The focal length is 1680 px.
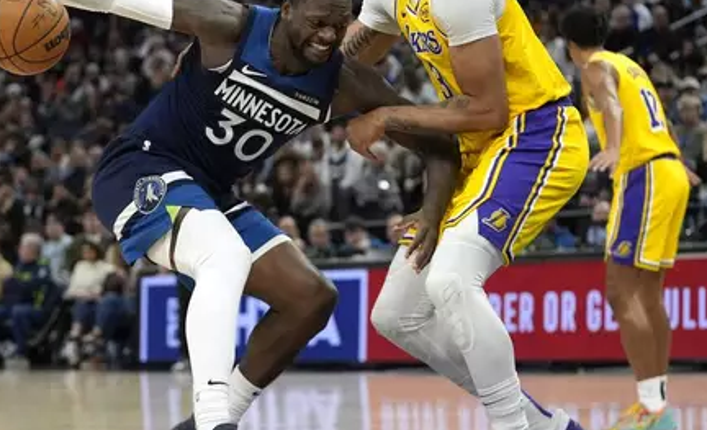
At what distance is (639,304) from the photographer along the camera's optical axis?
8263mm

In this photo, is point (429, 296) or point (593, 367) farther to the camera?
point (593, 367)

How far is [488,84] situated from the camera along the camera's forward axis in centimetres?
548

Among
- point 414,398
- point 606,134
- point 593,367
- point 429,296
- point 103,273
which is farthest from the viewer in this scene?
point 103,273

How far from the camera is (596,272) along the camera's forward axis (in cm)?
1345

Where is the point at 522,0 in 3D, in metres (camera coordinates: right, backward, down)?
(1.83, -18.09, -2.31)

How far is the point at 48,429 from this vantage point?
9312 millimetres

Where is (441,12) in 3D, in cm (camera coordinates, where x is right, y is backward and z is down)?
(28, -546, -66)

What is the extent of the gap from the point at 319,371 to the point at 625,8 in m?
4.54

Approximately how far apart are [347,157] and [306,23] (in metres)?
10.9

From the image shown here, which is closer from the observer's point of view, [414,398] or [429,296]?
[429,296]

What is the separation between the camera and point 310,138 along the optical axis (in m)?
17.4

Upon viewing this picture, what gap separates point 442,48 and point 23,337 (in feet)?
41.0

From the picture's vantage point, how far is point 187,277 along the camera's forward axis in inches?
235

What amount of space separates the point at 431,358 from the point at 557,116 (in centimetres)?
95

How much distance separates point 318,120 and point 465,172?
0.55 m

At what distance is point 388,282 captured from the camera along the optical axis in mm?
5780

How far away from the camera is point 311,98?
584 cm

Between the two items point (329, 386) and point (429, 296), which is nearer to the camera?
point (429, 296)

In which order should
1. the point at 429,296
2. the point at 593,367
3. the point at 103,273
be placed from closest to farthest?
1. the point at 429,296
2. the point at 593,367
3. the point at 103,273

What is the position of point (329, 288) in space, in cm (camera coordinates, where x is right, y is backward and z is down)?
(-9, -615, 27)

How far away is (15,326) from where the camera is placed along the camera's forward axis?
1739 cm

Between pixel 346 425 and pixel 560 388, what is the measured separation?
9.83 ft
